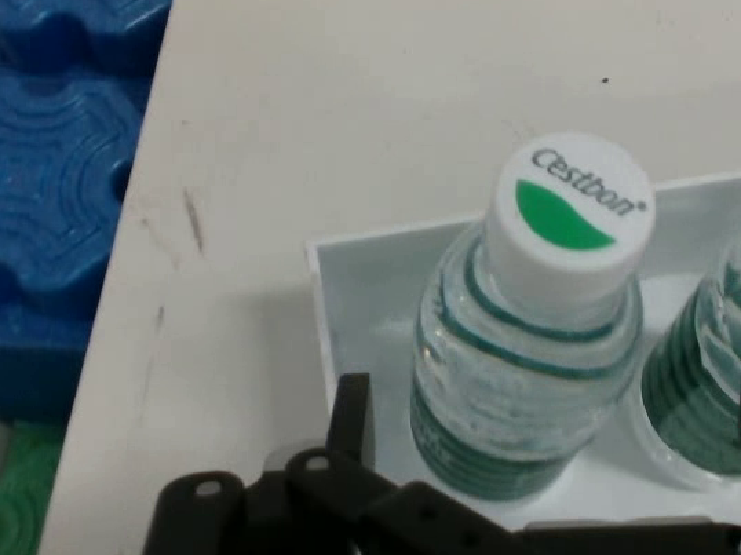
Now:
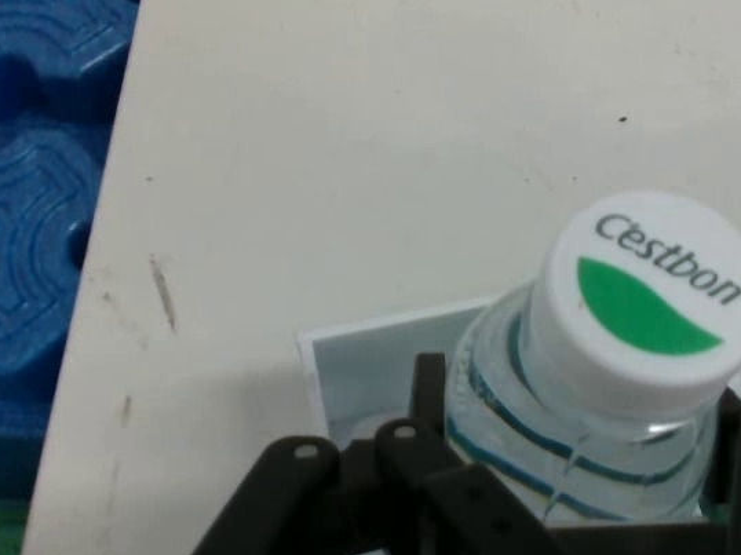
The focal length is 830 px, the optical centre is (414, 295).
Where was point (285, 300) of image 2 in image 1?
[300, 231]
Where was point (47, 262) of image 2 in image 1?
[93, 194]
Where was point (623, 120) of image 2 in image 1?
[604, 82]
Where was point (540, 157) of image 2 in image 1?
[533, 114]
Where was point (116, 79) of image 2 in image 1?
[157, 34]
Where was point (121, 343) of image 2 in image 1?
[157, 262]
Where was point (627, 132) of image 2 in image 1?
[613, 94]
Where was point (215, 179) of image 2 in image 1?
[242, 125]
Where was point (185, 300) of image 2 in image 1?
[212, 228]
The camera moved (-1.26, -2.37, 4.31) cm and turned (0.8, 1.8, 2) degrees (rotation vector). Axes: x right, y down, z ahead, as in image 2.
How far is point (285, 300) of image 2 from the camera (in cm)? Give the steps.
Same point in image 1: (300, 231)
Lens distortion: small
With the camera's turn undone = (300, 231) rotated by (-0.8, -1.8, -2) degrees = (271, 247)
Disparity in y = 247 - 300 = -53 px
Pixels from centre = 247 - 295 = -48 px
Depth = (focal length × move down - pixels from centre × move ahead) / disparity = (830 × (-2.37) - (-48) × 4.31) / (-53) = (-1967.1 - (-206.88)) / (-53) = -1760.22 / (-53) = 33.2 cm
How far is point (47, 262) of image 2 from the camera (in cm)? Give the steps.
Same point in image 1: (93, 194)
Lens distortion: small
With the camera's turn undone = (93, 194) rotated by (-0.8, -1.8, -2) degrees = (60, 216)
Disparity in y = 216 - 262 = -46 px
Pixels from centre = 216 - 295 = -79 px
Depth = (focal length × move down - pixels from centre × move ahead) / disparity = (830 × (-2.37) - (-79) × 4.31) / (-46) = (-1967.1 - (-340.49)) / (-46) = -1626.61 / (-46) = 35.4 cm
